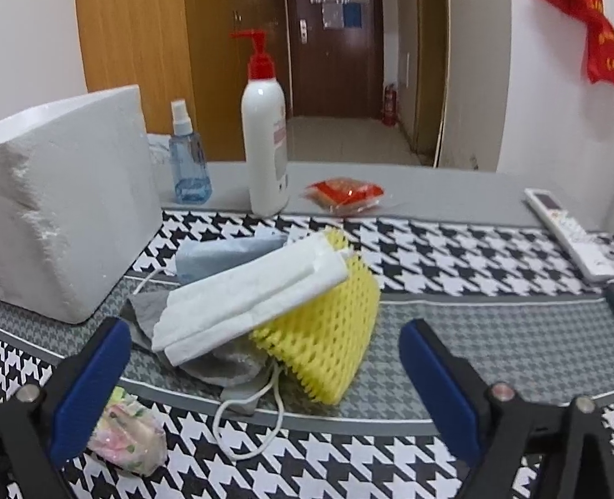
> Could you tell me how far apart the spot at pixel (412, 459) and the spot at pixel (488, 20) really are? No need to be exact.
1551 millimetres
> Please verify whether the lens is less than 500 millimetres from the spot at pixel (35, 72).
No
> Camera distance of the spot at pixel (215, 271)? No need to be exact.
247 millimetres
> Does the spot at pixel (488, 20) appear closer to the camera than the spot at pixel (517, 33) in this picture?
No
